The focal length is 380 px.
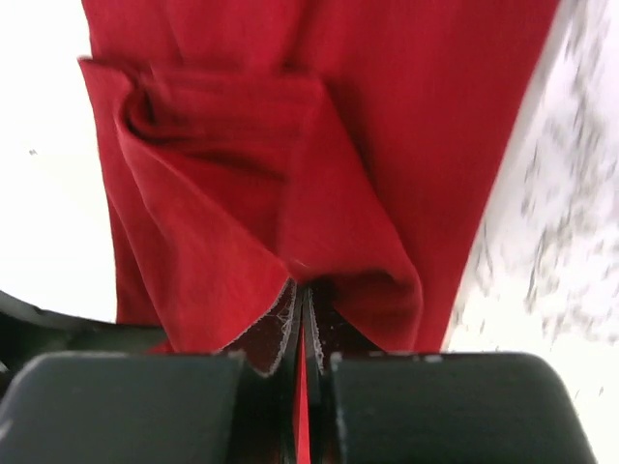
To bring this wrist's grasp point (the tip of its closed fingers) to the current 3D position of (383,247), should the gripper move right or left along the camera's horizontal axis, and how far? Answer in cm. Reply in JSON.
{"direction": "right", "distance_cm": 2.7}

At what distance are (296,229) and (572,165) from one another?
3.50 inches

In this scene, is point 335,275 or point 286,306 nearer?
point 286,306

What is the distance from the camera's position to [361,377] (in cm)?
3.3

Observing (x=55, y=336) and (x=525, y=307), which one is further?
(x=55, y=336)

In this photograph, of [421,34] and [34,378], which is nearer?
[34,378]

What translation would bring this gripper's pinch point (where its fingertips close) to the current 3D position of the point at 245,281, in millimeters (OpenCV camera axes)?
(-26, 1, 22)

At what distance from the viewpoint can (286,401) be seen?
54mm

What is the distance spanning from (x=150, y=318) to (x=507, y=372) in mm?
249

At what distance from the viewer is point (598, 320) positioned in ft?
0.413

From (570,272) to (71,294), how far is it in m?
0.372

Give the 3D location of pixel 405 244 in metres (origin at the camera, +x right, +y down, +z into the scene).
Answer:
(0.035, 0.004, 0.137)

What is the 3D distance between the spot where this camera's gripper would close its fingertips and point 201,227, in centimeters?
5.6

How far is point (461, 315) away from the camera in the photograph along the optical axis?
0.151 metres

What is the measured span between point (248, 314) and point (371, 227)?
8.4 centimetres

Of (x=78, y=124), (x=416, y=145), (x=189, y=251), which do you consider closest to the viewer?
(x=416, y=145)

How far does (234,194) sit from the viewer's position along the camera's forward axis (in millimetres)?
149

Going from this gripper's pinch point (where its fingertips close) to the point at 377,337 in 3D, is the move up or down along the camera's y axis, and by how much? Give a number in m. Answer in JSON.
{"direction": "down", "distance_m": 0.019}

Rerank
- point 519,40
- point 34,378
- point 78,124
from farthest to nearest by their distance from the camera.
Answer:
point 78,124, point 519,40, point 34,378

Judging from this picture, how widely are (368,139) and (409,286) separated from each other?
0.053 meters

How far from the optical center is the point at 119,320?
0.842 feet

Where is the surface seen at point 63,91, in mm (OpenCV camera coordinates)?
(-150, -87, 229)

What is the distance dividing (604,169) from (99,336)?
9.58 inches

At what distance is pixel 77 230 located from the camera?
28.6 centimetres

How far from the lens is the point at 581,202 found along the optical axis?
0.116 meters

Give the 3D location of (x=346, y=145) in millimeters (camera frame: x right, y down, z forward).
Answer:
(13, -30, 128)

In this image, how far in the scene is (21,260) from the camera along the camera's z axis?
0.368 metres
